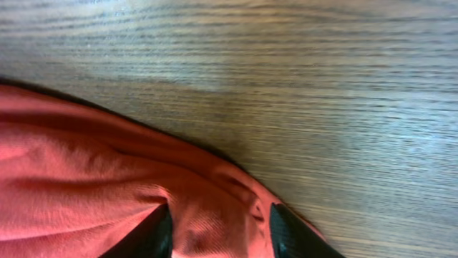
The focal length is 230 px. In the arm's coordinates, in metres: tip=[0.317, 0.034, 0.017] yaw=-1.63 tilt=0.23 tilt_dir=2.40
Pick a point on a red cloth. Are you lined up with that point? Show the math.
Red cloth: pixel (93, 168)
Going straight down, the gripper lands at: (233, 173)
Gap right in the picture ≈ -0.064 m
Gap up in the picture ≈ 0.005 m
Picture right, in the arm's axes = (cos(yaw), sin(yaw)) = (cos(-1.63), sin(-1.63)) = (-0.059, -0.998)
Picture up, in the arm's axes = (-sin(yaw), cos(yaw)) = (0.998, -0.059)
Move = gap right × picture right + gap up × picture up = -0.064 × (-0.059, -0.998) + 0.005 × (0.998, -0.059) = (0.009, 0.064) m
New position = tip + move = (0.317, 0.034) + (0.009, 0.064) = (0.326, 0.098) m
Distance to move = √(0.009² + 0.064²) = 0.065 m
Lined up (within 0.02 m)? 0.065 ≥ 0.02, so no
